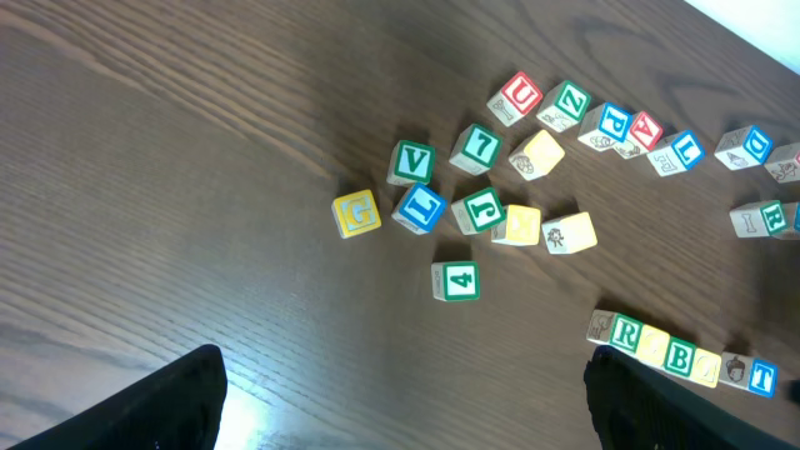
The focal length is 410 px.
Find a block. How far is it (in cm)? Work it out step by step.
Position in the image: (356, 218)
Endpoints: (335, 220), (375, 207)
Size in pixels = sqrt((375 - 335)^2 + (220 - 207)^2) = 42 px
Real size ≈ 3.2 cm
Distance = focal length * real size / size in pixels = 410 * 3.2 / 42 = 31.2 cm
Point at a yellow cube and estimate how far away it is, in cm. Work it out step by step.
Position in the image: (706, 364)
Endpoints: (702, 384), (709, 352)
Size in pixels = sqrt((709 - 702)^2 + (384 - 352)^2) = 33 px
Real size ≈ 3.0 cm
Distance = focal length * real size / size in pixels = 410 * 3.0 / 33 = 37.3 cm
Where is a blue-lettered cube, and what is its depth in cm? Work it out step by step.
Position in the image: (420, 208)
Endpoints: (407, 228), (432, 191)
Size in pixels = sqrt((432 - 407)^2 + (228 - 191)^2) = 45 px
Real size ≈ 3.6 cm
Distance = focal length * real size / size in pixels = 410 * 3.6 / 45 = 32.8 cm
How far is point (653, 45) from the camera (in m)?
0.426
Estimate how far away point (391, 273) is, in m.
0.343
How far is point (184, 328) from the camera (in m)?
0.304
